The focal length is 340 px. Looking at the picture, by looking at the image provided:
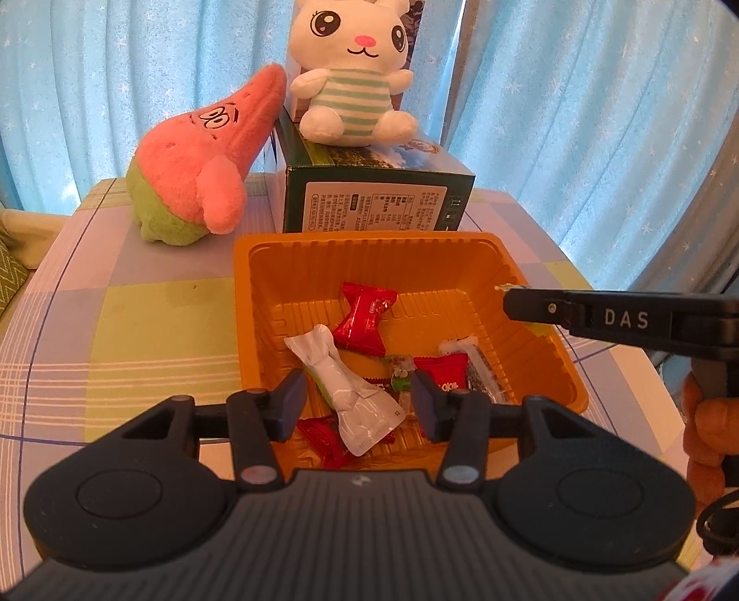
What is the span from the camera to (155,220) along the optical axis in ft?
1.043

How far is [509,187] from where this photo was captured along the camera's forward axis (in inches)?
27.50

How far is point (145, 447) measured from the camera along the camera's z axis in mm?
60

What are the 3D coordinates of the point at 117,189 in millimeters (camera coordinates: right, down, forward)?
(-382, -161, 427)

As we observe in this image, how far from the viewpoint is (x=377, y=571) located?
0.038 meters

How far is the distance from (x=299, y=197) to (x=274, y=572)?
302 millimetres

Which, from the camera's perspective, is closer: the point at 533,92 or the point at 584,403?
the point at 584,403

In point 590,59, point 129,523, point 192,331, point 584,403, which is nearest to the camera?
point 129,523

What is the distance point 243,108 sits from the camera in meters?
0.342

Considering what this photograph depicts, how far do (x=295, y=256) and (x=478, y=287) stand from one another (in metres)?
0.200

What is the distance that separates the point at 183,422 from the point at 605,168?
0.869 m

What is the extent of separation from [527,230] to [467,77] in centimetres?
29.2

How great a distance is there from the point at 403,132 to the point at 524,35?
47.5 cm

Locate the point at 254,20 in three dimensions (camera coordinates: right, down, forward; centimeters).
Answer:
(-19.2, -49.2, 45.9)

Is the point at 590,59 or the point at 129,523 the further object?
the point at 590,59

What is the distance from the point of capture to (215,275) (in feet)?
1.130

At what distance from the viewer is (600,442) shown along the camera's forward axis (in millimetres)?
60

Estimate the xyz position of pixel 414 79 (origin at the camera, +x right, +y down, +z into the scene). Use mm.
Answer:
(87, -349, 486)

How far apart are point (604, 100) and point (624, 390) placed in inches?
23.17

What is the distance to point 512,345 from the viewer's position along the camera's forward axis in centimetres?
32.0

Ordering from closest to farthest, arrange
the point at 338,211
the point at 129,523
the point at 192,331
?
1. the point at 129,523
2. the point at 192,331
3. the point at 338,211

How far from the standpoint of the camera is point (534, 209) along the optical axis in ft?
2.413
